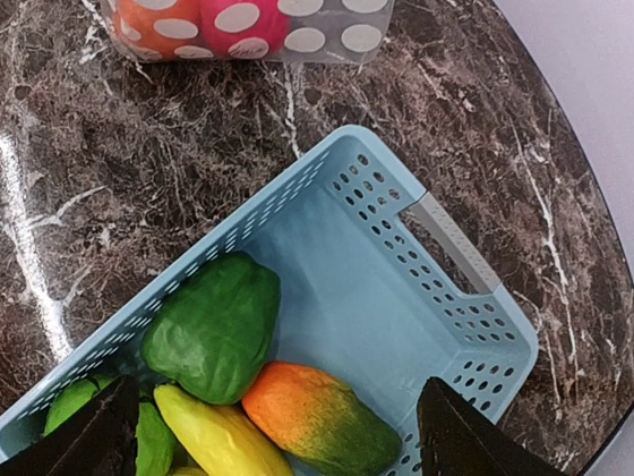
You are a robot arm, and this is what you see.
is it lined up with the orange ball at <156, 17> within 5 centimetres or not no
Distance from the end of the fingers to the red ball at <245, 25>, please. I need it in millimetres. ~213 millimetres
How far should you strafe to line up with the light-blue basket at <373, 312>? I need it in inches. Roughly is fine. 3 inches to the right
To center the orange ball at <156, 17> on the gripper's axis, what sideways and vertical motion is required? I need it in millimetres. 77 millimetres to the left and 100 millimetres up
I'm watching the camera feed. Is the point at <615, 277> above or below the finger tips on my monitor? above
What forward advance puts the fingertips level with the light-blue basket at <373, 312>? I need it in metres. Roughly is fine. ~0.16 metres
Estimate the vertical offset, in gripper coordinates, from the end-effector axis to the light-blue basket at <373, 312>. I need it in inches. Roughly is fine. 4 inches down
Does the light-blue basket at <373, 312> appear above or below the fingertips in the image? above
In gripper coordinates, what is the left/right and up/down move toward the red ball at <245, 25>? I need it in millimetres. 22 millimetres to the left and 91 millimetres up
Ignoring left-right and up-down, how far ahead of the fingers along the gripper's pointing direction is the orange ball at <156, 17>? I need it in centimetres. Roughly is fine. ~18 centimetres
